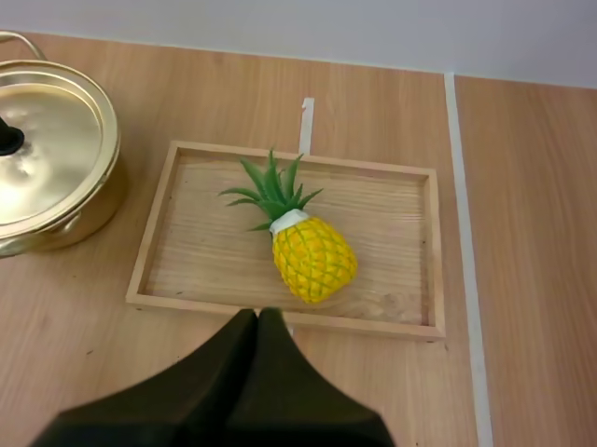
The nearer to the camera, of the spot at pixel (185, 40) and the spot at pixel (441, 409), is the spot at pixel (441, 409).
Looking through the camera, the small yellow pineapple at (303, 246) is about 0.272 m away.
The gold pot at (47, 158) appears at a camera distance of 0.282 m.
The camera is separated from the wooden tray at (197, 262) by 0.321 m.
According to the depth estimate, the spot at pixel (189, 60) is 0.422 m from the camera.
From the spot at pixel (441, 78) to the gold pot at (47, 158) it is 0.413 m.
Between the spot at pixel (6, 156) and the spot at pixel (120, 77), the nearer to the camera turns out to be the spot at pixel (6, 156).
